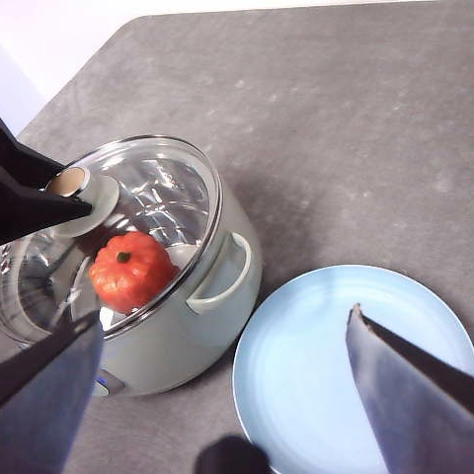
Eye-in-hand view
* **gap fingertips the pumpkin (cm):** 28.7
